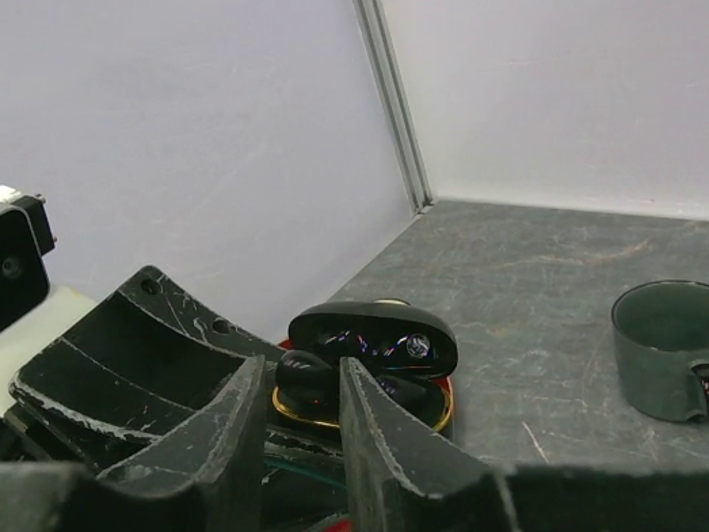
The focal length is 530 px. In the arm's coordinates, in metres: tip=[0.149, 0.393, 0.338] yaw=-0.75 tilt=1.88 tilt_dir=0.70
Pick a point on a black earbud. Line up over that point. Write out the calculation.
Black earbud: at (305, 373)
Where the gripper would land: (318, 401)
Gap right in the image ≈ -0.003 m
Gap up in the image ≈ 0.007 m
Image right, in the arm's axes = (cos(yaw), sin(yaw)) = (cos(-0.75), sin(-0.75)) = (0.732, -0.682)
Image up, in the arm's axes = (-sin(yaw), cos(yaw)) = (0.682, 0.732)
Move = gap right · image right + gap up · image up = -0.003 · (0.732, -0.682) + 0.007 · (0.682, 0.732) = (0.003, 0.007) m
New position = tip + move = (0.149, 0.393) + (0.003, 0.007) = (0.152, 0.400) m
Length of the move = √(0.003² + 0.007²) = 0.008 m
Lined up before moving (within 0.02 m)? 0.008 < 0.02, so yes
